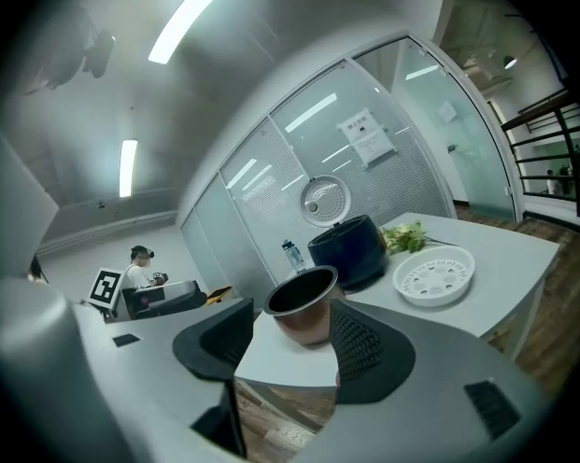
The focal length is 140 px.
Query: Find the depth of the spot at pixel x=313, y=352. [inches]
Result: 11.1 in
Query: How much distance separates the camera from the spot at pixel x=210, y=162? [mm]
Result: 1993 mm
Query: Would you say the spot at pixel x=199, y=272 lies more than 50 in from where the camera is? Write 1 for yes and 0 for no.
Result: 1
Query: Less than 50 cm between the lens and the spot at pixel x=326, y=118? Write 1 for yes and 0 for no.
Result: 0
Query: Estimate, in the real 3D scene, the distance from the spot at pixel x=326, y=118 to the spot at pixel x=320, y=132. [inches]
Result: 6.2 in
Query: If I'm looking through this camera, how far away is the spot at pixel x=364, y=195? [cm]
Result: 120.6 cm
